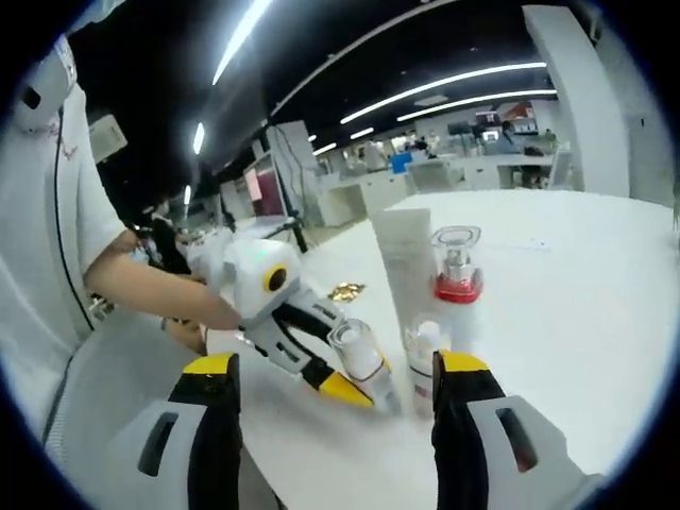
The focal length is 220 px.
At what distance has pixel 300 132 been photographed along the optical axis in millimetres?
4200

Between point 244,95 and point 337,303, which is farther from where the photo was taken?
point 244,95

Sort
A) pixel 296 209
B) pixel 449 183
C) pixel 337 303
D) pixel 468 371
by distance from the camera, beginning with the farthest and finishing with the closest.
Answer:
pixel 449 183
pixel 296 209
pixel 337 303
pixel 468 371

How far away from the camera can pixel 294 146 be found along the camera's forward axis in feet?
13.62

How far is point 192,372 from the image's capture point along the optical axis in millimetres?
76

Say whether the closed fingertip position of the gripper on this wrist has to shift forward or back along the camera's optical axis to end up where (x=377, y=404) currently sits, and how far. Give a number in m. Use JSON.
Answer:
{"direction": "forward", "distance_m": 0.040}

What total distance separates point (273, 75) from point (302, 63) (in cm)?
47.9

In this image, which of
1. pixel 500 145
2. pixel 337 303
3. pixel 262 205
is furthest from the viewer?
pixel 500 145

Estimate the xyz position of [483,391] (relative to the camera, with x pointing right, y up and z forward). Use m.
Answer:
(0.059, -0.055, 0.064)

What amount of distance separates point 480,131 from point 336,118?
129.27 inches

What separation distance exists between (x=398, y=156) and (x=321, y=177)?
5.134 ft

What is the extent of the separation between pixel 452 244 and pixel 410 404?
0.568 ft

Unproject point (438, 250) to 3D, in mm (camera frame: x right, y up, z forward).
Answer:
(79, 4, 161)

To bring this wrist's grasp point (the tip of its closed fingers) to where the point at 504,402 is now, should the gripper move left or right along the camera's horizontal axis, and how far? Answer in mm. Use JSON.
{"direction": "right", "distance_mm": 51}

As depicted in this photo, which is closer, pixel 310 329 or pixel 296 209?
pixel 310 329

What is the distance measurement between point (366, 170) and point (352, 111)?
1549mm

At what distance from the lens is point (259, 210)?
36.03 inches

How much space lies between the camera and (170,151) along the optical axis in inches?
104.76

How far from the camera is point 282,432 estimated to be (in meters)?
0.20

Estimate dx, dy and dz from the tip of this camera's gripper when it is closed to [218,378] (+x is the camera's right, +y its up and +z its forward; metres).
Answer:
(-0.062, 0.003, -0.051)

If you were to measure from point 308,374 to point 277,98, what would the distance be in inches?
166.87

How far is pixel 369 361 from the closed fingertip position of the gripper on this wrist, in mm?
41

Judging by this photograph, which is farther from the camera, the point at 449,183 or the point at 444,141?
the point at 444,141

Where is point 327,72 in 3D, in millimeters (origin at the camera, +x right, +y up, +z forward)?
(-137, 2974, 2765)

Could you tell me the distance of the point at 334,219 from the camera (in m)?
3.78

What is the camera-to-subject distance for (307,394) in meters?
0.25

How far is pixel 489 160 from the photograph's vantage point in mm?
1940
